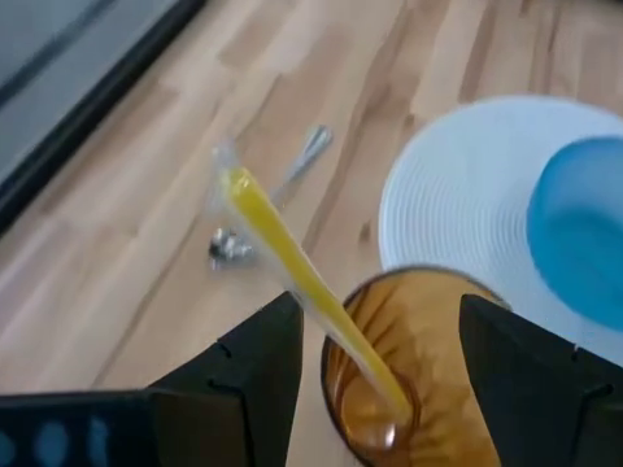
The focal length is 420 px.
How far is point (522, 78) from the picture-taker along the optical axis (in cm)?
46.8

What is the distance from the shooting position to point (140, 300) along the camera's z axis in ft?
1.117

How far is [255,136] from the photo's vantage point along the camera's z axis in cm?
41.9

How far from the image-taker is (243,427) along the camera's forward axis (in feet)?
0.201

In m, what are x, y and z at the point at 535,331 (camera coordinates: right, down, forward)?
(0.044, 0.019, 0.078)

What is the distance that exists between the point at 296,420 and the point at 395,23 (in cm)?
45.6

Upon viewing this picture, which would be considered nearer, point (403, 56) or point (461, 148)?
point (461, 148)

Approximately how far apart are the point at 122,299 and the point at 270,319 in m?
0.290

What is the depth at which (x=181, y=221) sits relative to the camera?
0.374m

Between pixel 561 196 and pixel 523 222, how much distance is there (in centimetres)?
4.0

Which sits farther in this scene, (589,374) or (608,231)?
(608,231)

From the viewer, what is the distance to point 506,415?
0.256 feet

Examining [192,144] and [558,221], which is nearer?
[558,221]

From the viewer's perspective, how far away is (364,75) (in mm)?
463

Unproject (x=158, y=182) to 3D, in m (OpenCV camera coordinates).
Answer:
(-0.137, -0.046, 0.393)

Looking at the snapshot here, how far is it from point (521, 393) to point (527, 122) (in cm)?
43.5

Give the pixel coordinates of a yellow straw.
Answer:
[300,278]

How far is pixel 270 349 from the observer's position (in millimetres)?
74
